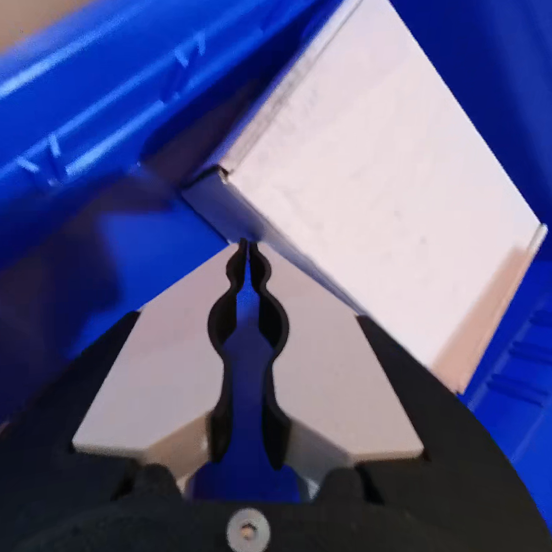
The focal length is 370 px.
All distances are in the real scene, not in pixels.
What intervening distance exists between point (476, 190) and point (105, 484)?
190 millimetres

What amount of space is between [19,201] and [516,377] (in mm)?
224

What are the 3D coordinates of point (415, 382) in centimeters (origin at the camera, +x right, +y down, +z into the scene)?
(2.8, 2.2, 7.9)

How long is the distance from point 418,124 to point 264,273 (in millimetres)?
101

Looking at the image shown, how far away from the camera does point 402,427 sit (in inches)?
2.74

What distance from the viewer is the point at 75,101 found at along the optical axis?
76mm

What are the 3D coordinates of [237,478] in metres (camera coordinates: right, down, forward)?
(-0.021, 0.104, 0.189)

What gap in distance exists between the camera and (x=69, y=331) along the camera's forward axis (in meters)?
0.149

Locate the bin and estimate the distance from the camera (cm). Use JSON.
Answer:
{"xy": [47, 120], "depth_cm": 7.3}

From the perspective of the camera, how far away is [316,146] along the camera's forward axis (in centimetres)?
13.9

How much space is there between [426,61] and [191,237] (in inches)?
5.00

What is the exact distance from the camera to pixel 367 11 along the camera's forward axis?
14.7 centimetres

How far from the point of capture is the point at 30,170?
3.34 inches

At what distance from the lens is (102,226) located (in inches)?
6.03

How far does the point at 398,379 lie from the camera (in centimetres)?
7.9
